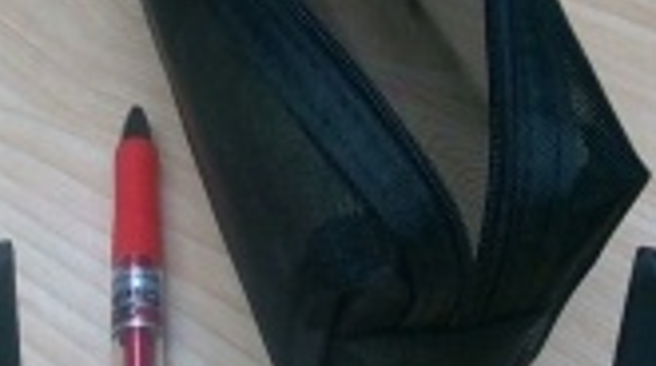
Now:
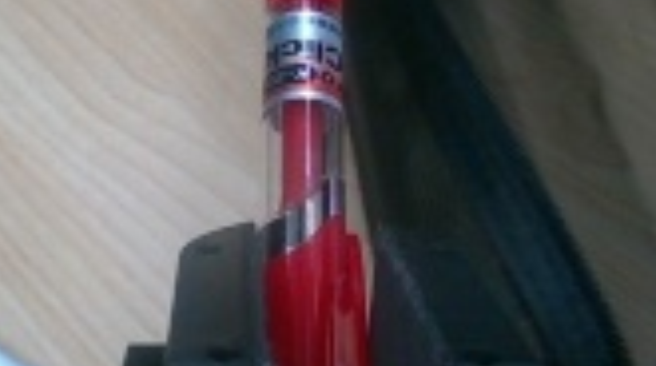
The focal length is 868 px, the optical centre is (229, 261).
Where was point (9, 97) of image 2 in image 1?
out of view
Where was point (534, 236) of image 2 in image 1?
[326, 84]
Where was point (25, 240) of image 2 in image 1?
out of view
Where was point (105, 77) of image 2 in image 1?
out of view
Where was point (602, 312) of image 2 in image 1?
[409, 147]
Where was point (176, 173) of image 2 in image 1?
out of view
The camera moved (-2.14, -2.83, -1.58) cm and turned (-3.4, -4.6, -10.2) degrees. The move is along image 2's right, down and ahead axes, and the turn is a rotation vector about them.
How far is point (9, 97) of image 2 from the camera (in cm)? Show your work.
Match in image 1: out of view, so can't triangulate
Depth ≈ 26.3 cm
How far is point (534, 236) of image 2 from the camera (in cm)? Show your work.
Match in image 1: (326, 84)
Lens distortion: small
Corrected for the turn = (326, 84) rotated by (3.4, 4.6, 10.2) degrees = (434, 54)
Disparity in y = 54 − 236 = -182 px
Pixels from centre = 54 − 261 = -207 px
Depth = (focal length × move down − pixels from centre × move ahead) / disparity = (868 × (-2.83) − (-207) × (-1.58)) / (-182) = (-2456.44 − 327.06) / (-182) = -2783.5 / (-182) = 15.3 cm
